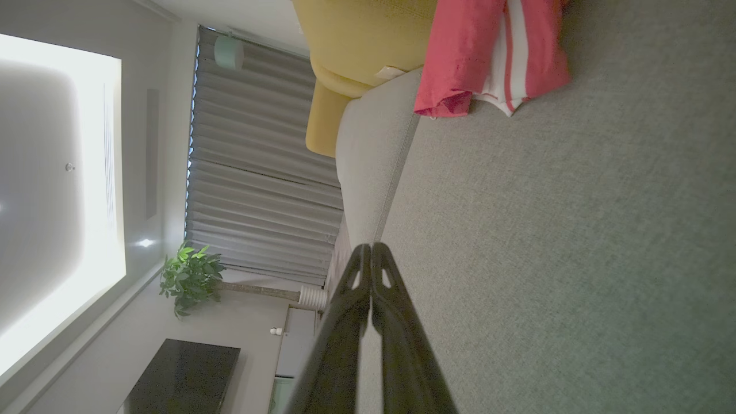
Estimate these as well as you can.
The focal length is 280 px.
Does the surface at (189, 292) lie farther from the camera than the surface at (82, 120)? Yes
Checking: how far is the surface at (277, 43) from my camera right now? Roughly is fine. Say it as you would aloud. Two hundred ninety-nine centimetres
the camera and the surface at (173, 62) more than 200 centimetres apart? Yes
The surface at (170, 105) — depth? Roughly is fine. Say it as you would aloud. Three hundred thirty-two centimetres
